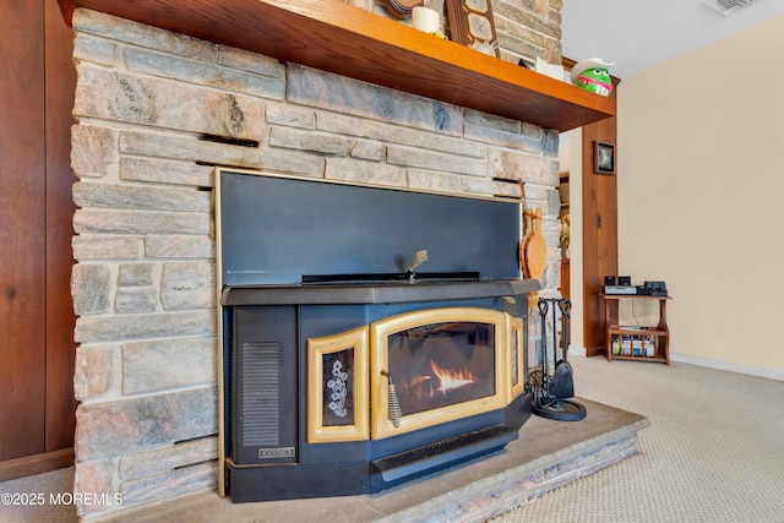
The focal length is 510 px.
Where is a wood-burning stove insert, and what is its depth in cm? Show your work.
Position in the image: (363, 336)
Edges: (223, 417), (517, 243)
Size in pixels = sqrt((517 - 223)**2 + (417 - 243)**2) = 342 px
Real size ~ 108.8 cm
Depth = focal length * real size / size in pixels = 510 * 108.8 / 342 = 162.2 cm
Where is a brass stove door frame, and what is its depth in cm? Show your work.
Position in the image: (447, 410)
Edges: (370, 399), (508, 336)
Size in pixels = sqrt((508 - 370)**2 + (399 - 336)**2) = 152 px
Real size ~ 49.1 cm
Depth = focal length * real size / size in pixels = 510 * 49.1 / 152 = 164.7 cm
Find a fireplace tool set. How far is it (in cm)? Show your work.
Position in the image: (562, 369)
Edges: (553, 298), (557, 420)
Size in pixels = sqrt((557 - 553)**2 + (420 - 298)**2) = 122 px
Real size ~ 52.4 cm
Depth = focal length * real size / size in pixels = 510 * 52.4 / 122 = 219.0 cm
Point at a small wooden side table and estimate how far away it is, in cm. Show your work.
Position in the image: (636, 334)
Edges: (599, 295), (669, 357)
Size in pixels = sqrt((669 - 599)**2 + (357 - 295)**2) = 94 px
Real size ~ 68.2 cm
Depth = focal length * real size / size in pixels = 510 * 68.2 / 94 = 370.0 cm
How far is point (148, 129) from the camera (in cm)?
150.9
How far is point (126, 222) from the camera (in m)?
1.47
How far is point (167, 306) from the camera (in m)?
1.52
